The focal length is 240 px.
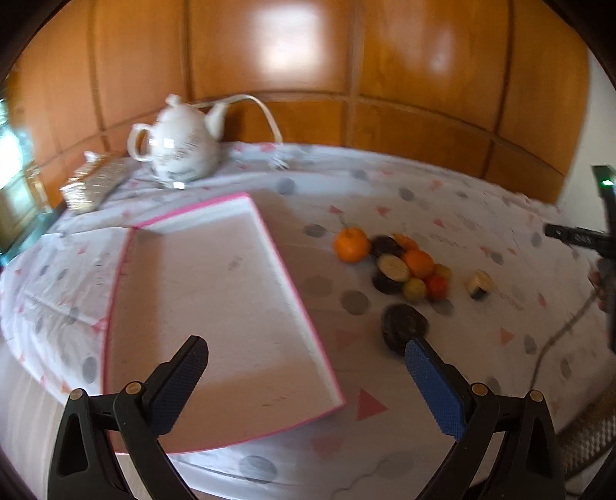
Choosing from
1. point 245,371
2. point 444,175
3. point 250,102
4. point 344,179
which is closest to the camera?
point 245,371

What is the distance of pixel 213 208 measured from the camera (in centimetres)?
31.5

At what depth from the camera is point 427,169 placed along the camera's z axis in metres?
0.48

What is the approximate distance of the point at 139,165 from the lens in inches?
20.38

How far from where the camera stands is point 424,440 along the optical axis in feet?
0.44

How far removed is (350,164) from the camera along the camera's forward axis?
46.3 cm

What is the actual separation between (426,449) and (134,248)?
15.80 inches

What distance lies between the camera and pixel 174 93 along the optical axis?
1.332 feet

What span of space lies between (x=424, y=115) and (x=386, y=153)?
0.14 m

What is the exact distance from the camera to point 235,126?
18.79 inches

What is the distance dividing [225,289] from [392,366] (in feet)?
0.59

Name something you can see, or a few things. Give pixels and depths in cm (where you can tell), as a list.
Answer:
- box (94,185)
- empty pink tray (216,292): 23.2 cm
- teapot (177,146): 36.1 cm
- tablecloth (462,215): 37.9 cm

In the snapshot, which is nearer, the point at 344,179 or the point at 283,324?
the point at 283,324

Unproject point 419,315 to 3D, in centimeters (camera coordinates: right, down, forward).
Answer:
(10.4, 4.4, 19.7)

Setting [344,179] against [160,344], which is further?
[344,179]

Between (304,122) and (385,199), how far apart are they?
265 mm

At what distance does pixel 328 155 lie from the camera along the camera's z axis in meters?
0.49

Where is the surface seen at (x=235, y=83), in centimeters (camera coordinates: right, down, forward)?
(-16.1, -41.9, 39.9)
